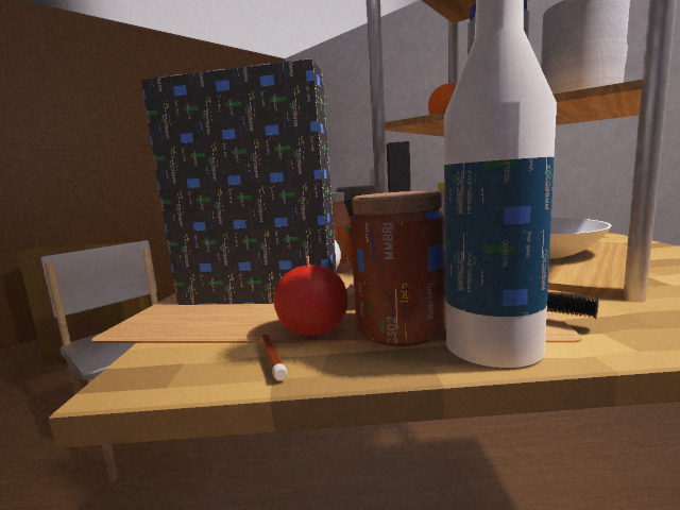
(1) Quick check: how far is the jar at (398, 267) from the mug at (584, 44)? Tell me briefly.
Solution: ~35.1 centimetres
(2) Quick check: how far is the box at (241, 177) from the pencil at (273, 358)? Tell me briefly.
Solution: ~22.7 centimetres
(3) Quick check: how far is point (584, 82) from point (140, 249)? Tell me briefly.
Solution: ~185.9 centimetres
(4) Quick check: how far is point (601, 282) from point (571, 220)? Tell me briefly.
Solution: ~23.1 centimetres
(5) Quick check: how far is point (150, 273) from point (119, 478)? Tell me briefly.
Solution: ~86.8 centimetres
